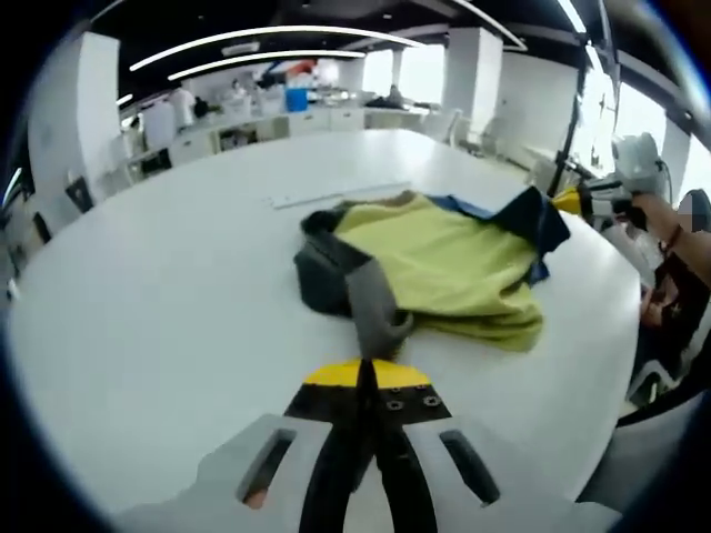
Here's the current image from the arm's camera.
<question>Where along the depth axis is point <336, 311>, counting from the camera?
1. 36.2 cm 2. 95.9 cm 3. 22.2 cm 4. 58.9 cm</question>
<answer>3</answer>
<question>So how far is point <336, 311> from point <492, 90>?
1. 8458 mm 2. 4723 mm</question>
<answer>2</answer>
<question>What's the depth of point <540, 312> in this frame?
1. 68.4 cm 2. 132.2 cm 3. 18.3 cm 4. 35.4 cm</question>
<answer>3</answer>
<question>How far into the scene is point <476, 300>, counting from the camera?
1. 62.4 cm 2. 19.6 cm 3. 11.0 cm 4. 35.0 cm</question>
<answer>2</answer>
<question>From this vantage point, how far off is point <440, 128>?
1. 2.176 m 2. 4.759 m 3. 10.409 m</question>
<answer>1</answer>
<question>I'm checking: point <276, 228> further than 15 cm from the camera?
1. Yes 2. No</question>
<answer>1</answer>
